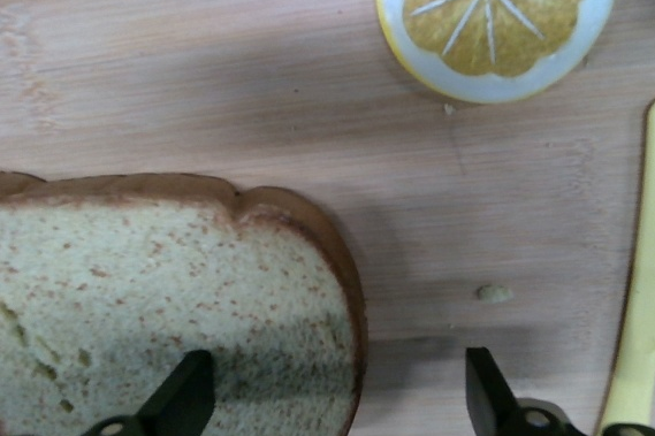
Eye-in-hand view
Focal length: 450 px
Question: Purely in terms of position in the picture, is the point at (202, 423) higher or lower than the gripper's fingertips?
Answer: Lower.

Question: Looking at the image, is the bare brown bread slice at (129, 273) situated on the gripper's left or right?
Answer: Left.

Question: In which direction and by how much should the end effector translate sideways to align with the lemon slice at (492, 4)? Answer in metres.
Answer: Right 0.041 m.

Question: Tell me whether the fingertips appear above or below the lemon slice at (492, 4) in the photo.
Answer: Below.

